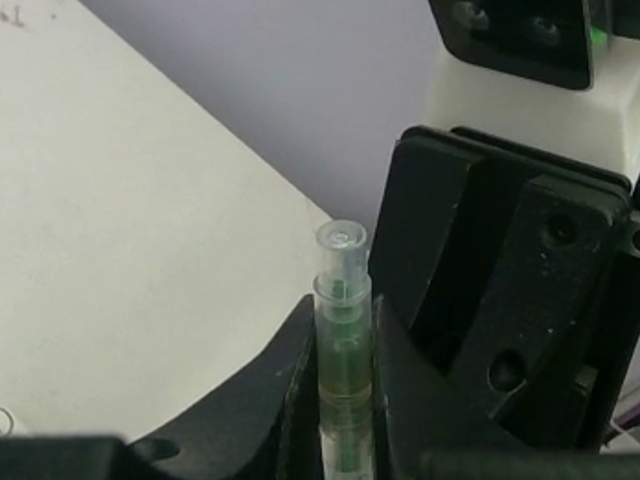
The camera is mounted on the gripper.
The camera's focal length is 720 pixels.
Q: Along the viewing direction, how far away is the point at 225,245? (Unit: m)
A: I'd estimate 0.653 m.
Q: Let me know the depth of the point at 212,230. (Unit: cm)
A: Somewhere near 65.4 cm.
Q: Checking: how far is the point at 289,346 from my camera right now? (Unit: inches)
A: The point at 289,346 sits about 4.6 in away.
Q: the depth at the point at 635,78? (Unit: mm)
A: Around 163 mm.
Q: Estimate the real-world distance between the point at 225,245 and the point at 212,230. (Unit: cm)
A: Around 1.8 cm.
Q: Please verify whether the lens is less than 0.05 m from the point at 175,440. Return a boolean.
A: false
